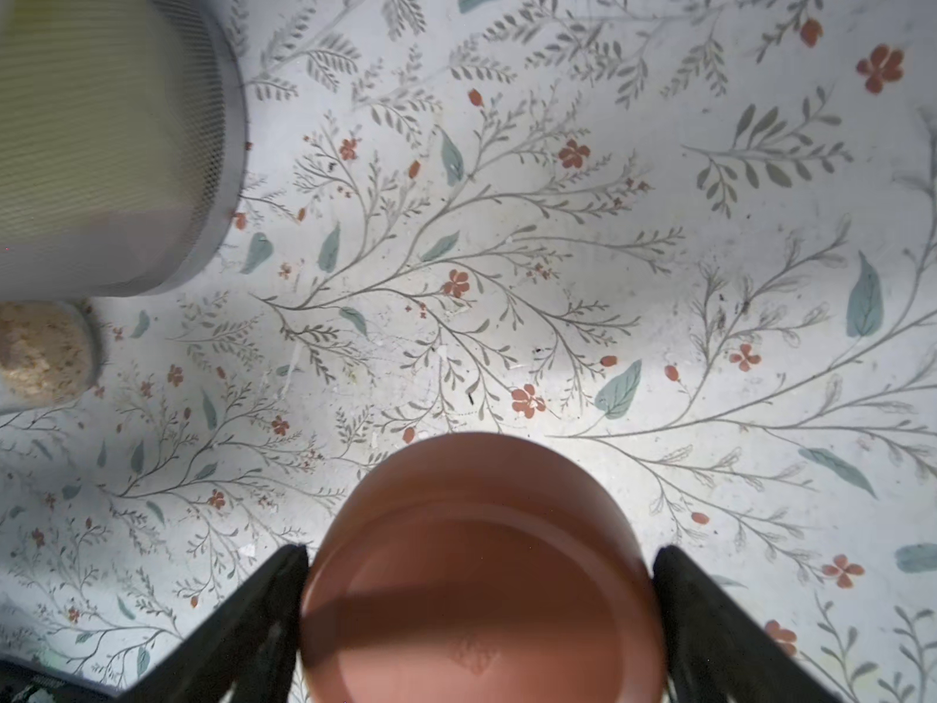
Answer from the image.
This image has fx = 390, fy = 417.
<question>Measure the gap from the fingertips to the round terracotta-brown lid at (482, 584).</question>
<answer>Close to 18 millimetres.</answer>
